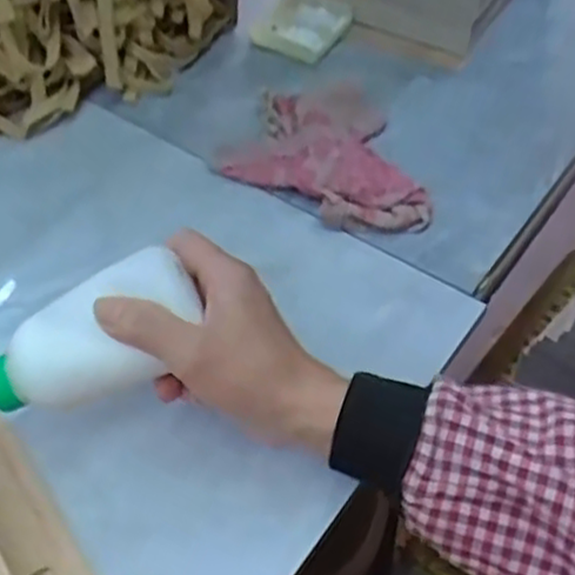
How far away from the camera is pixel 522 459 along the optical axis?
359 mm

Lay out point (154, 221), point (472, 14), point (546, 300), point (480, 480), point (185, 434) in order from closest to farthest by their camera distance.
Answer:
point (480, 480)
point (185, 434)
point (154, 221)
point (472, 14)
point (546, 300)

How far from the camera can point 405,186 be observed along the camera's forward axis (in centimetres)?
55.2

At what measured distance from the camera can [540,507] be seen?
0.355 meters

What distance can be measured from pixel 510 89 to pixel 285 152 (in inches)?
8.09

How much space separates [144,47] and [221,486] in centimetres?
38.1

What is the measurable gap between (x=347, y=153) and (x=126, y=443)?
25.1 cm

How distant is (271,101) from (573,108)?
253mm

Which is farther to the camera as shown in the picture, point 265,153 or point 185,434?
point 265,153

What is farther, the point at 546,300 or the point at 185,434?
the point at 546,300

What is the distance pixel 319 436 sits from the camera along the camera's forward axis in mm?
395

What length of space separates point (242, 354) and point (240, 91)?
318 millimetres

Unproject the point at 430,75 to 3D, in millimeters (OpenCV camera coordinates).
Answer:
(120, -177, 647)

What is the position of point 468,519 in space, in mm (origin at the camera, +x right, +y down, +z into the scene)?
(86, 110, 372)

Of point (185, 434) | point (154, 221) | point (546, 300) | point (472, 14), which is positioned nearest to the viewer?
point (185, 434)

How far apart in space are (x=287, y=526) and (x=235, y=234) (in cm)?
21.2

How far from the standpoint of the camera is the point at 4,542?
0.415 metres

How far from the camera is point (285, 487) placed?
444mm

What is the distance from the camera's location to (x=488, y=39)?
2.118ft

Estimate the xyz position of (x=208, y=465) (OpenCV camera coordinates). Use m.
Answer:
(-0.045, 0.103, 0.459)

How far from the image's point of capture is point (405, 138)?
59.8cm

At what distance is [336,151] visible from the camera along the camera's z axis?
563mm

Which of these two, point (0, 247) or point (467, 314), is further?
point (0, 247)
